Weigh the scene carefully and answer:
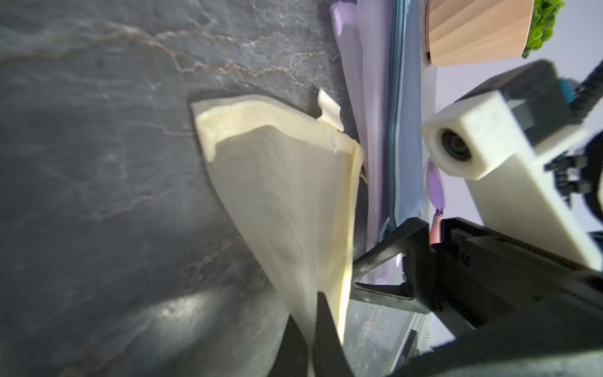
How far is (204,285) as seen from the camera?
78 millimetres

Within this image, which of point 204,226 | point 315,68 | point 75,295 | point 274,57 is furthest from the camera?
point 315,68

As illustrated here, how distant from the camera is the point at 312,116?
119 mm

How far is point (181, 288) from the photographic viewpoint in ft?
0.236

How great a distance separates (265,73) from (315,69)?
0.125ft

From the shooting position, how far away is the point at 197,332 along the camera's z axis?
77 millimetres

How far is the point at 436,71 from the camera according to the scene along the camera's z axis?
1.475 ft

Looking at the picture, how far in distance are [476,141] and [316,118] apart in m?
0.076

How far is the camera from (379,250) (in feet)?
0.483

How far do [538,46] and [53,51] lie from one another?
0.513m

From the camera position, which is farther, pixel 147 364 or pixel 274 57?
pixel 274 57

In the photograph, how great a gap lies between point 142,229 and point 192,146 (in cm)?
2.8

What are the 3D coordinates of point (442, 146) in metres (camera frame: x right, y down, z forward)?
(0.072, -0.019, 0.110)

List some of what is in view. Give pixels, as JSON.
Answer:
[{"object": "pencil pouch", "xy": [283, 196]}]

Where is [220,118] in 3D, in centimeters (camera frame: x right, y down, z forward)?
(-3.0, -2.3, 7.8)

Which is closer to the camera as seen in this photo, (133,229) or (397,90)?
(133,229)

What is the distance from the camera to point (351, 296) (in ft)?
0.552

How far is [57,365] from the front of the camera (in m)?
0.051
